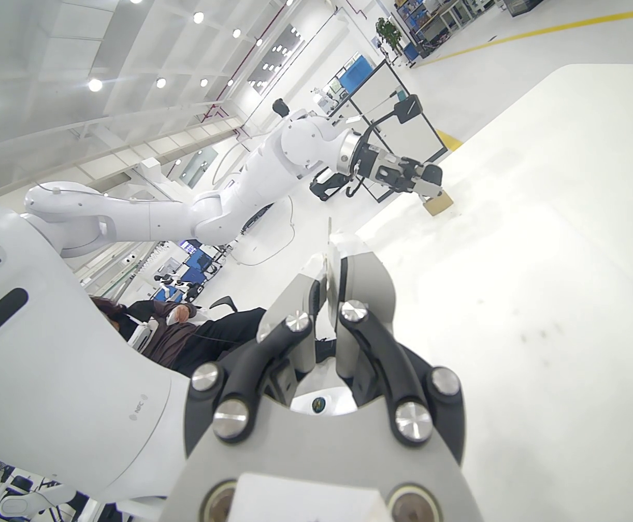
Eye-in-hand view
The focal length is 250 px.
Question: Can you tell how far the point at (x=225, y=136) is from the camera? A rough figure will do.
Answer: I'd say 573 cm.

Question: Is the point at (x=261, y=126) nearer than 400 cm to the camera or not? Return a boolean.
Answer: False

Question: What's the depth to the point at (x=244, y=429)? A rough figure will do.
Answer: It's 6 cm away.

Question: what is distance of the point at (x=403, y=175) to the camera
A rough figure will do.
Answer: Depth: 41 cm.

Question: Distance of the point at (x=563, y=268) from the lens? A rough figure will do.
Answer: 25 cm, roughly.

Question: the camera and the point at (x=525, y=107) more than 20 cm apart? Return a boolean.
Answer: True

